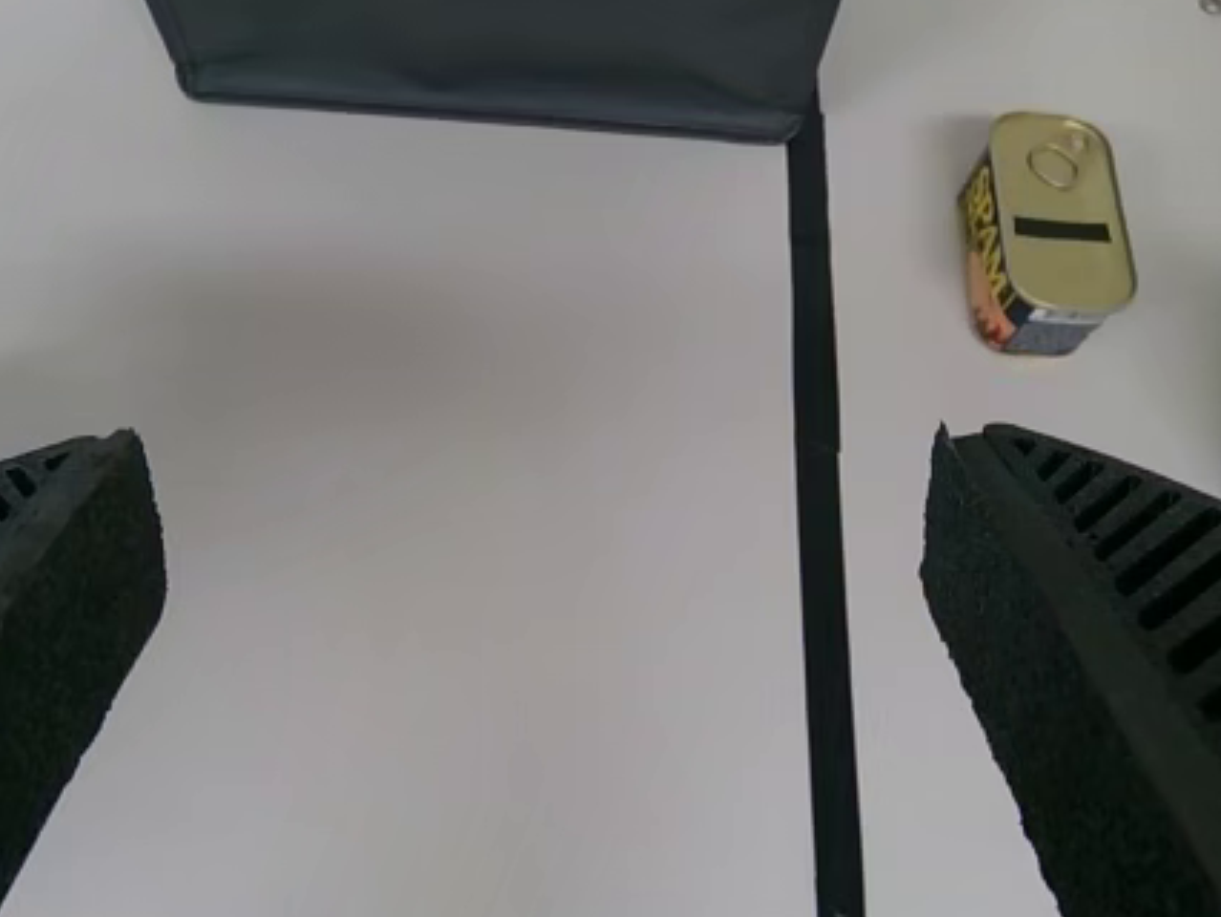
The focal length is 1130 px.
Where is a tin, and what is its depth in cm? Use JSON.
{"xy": [1053, 273], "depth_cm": 46.5}
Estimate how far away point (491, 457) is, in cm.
46.3
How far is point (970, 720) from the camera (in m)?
0.430
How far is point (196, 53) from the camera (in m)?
0.510
